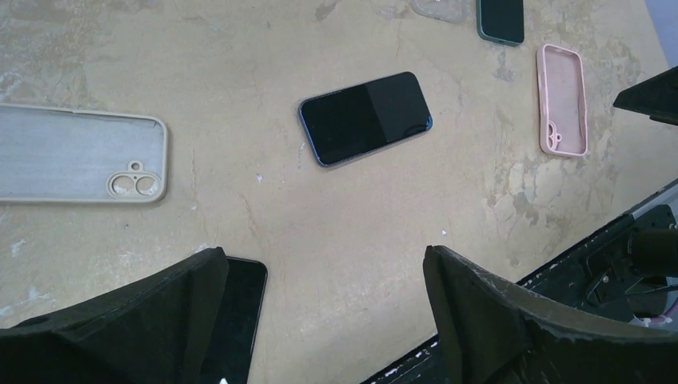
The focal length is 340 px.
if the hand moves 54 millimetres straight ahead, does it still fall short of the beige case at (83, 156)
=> Yes.
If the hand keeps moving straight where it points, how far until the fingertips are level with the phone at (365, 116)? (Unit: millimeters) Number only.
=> 225
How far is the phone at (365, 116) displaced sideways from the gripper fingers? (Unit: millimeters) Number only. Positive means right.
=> 31
